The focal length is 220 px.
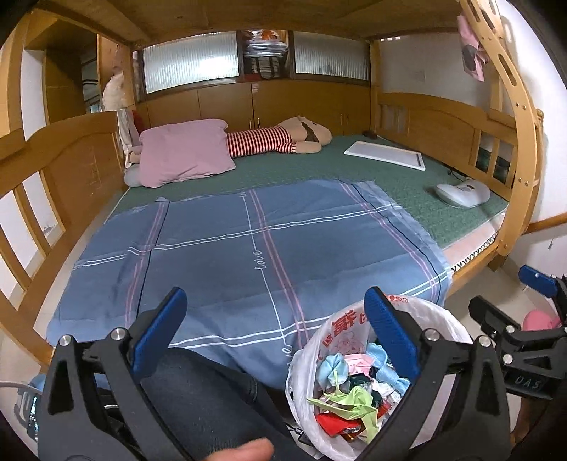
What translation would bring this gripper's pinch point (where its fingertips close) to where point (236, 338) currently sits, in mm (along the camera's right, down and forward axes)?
(-64, 150, 201)

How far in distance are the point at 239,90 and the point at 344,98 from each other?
2.805 ft

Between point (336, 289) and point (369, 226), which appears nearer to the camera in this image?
point (336, 289)

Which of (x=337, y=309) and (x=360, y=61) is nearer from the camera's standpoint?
(x=337, y=309)

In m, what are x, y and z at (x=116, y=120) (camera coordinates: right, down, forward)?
(-0.878, -0.603, 0.866)

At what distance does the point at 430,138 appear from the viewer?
1110 millimetres

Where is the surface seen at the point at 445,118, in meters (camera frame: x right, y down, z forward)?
(1.081, -0.692, 0.917)

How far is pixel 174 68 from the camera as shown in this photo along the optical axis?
1134mm

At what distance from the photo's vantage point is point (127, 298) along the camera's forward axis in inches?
15.31

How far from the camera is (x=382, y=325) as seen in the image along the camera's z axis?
87mm

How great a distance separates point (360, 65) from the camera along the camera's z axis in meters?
1.39

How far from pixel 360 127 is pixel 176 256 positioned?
5.957ft

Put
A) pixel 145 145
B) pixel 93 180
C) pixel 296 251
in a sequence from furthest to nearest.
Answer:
pixel 145 145, pixel 93 180, pixel 296 251

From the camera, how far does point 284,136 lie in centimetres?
122.1

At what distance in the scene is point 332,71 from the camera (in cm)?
139.2

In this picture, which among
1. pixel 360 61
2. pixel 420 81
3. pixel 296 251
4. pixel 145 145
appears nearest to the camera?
pixel 296 251

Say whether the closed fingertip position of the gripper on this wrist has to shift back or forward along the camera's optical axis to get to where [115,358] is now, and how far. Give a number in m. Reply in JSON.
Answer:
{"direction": "back", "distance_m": 0.081}

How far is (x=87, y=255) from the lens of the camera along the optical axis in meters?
0.52

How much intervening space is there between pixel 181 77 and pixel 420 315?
5.860ft

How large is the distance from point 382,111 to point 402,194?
1238 mm

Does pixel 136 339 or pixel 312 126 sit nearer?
pixel 136 339

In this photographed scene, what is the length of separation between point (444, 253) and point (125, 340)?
0.66 m

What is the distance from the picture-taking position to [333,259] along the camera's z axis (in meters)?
0.48

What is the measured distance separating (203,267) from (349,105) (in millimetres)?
1741

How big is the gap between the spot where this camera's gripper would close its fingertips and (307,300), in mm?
283

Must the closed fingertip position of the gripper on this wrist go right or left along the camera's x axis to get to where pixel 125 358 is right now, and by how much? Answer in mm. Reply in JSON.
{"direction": "left", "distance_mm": 53}

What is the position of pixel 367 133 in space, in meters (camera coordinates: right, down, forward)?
(0.809, -0.824, 1.639)
